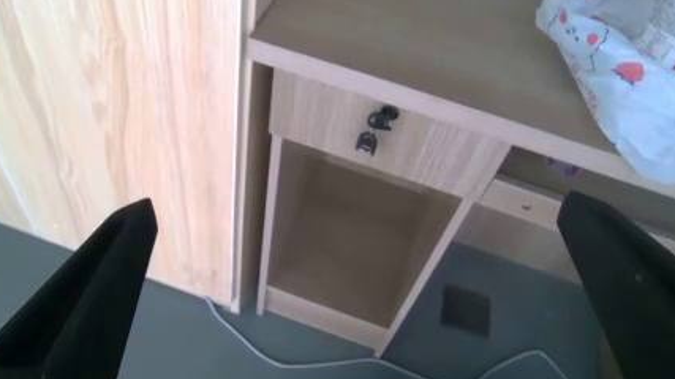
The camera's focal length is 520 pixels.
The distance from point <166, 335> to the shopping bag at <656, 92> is 911 mm.
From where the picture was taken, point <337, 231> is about 1099 mm away.
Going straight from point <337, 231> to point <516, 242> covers 425 mm.
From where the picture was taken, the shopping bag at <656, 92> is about 524 mm away.
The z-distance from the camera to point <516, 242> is 1207 mm.
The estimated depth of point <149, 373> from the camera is 964 mm.
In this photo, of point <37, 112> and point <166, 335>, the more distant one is point <166, 335>.
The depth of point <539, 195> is 644 mm.
